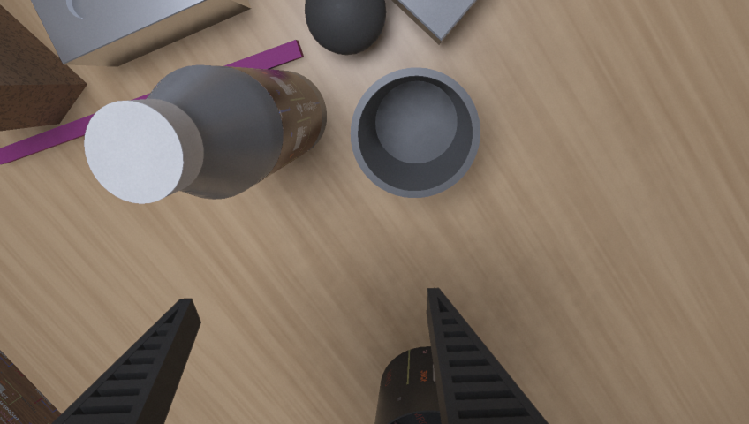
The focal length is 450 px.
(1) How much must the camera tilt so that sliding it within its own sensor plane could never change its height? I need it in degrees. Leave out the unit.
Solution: 17
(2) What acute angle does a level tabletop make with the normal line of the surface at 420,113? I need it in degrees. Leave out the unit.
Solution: 90
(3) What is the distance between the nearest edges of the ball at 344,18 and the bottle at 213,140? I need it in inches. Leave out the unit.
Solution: 0.8
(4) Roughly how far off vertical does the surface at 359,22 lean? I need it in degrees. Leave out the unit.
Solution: 55
